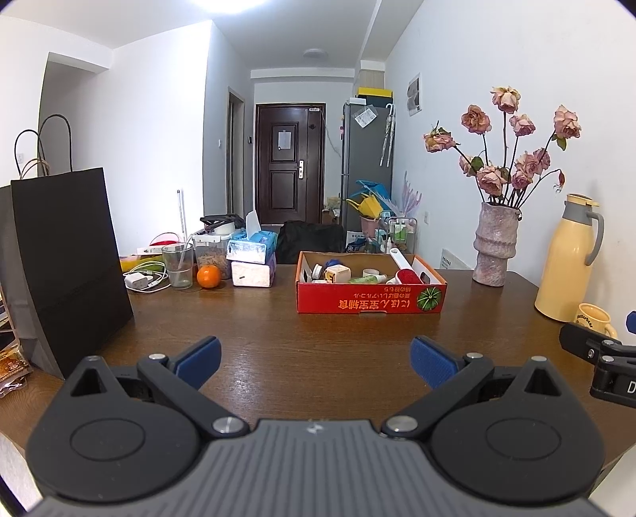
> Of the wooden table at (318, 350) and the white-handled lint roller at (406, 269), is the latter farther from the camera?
Yep.
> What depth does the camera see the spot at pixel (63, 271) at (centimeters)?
~36.6 cm.
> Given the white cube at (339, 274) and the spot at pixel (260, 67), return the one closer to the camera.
The white cube at (339, 274).
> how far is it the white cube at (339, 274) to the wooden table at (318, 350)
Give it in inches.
~8.0 in.
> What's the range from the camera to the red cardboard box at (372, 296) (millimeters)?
~612 mm.
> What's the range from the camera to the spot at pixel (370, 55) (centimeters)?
~308.8 cm.
